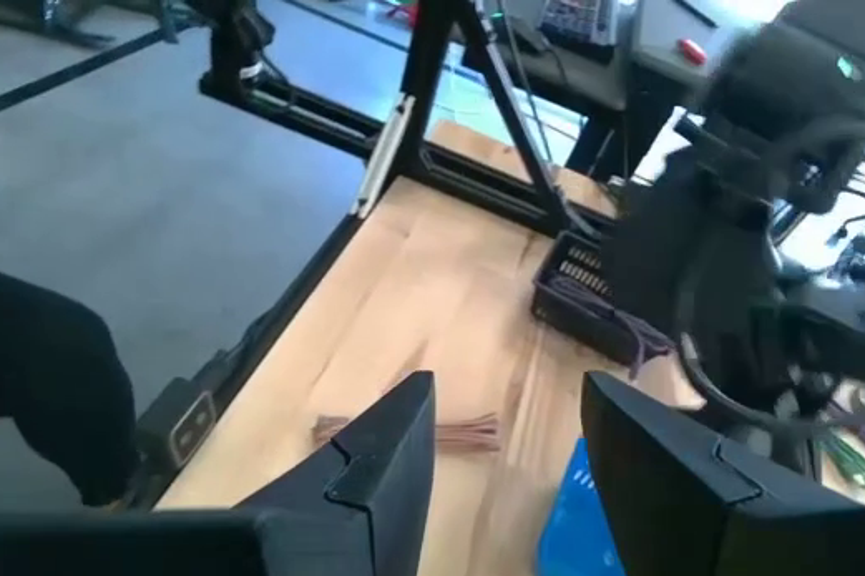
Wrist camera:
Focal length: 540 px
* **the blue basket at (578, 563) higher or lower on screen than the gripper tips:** lower
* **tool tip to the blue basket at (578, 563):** 318 mm
